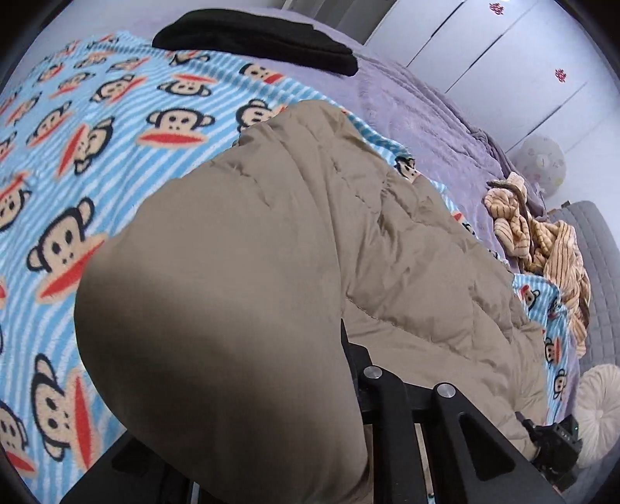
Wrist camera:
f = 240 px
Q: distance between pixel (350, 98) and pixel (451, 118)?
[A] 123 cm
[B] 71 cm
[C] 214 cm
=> [B]
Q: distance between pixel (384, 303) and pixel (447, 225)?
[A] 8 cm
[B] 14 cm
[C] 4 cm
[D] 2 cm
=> [B]
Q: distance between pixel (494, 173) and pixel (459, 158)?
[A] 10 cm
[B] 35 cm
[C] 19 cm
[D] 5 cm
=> [B]
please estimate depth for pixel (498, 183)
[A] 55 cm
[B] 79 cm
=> [A]
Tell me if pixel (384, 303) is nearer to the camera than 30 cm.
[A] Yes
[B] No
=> [A]
